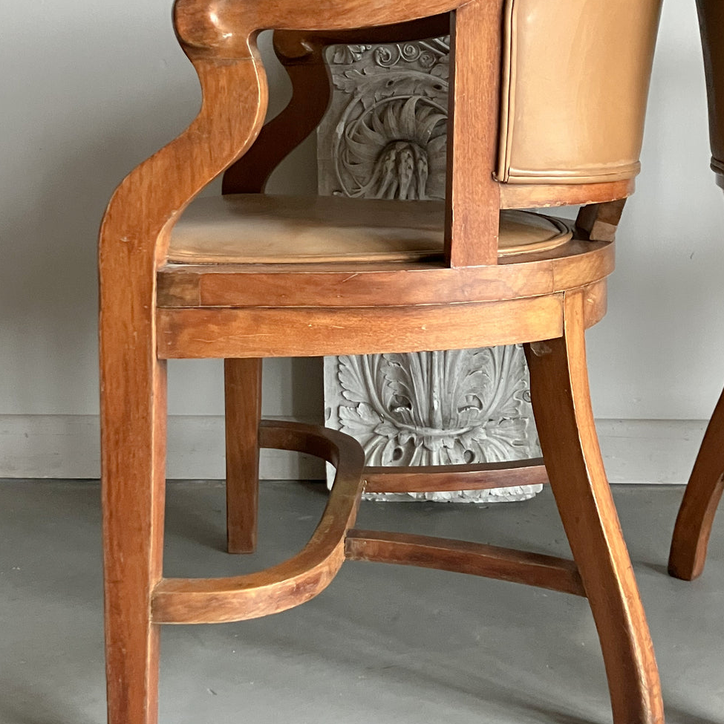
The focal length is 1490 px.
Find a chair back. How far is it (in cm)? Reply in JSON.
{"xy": [589, 24], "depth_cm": 137.9}
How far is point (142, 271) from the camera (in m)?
1.355
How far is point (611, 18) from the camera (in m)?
1.392
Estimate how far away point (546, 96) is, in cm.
137.4
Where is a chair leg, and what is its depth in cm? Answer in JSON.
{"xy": [594, 531], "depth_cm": 143.8}
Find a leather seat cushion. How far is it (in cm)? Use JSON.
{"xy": [336, 230], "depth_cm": 146.0}
